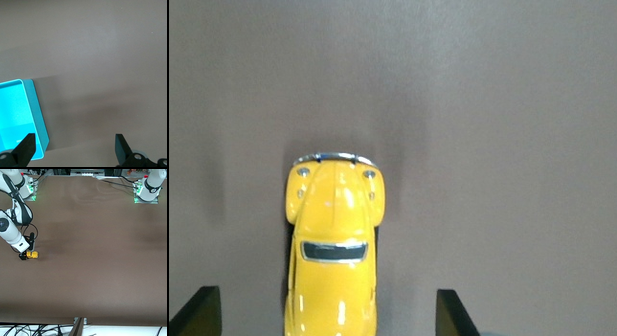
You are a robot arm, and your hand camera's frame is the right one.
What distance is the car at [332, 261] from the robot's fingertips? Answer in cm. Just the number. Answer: 1.6
